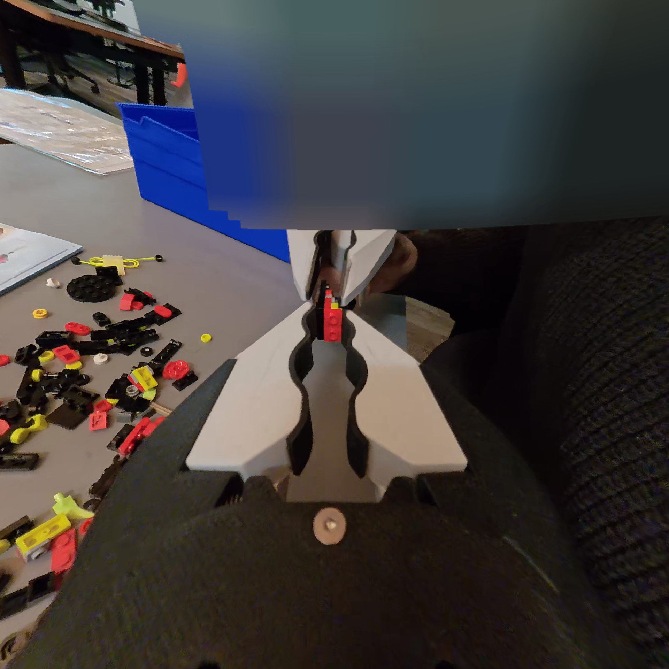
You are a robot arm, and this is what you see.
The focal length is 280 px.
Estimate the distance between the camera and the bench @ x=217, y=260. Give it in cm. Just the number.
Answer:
34.1
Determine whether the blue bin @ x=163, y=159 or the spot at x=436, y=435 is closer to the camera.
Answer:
spot at x=436, y=435
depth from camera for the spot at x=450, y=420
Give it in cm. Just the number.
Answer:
7.5
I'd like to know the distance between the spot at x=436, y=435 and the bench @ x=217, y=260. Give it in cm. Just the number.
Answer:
33.9
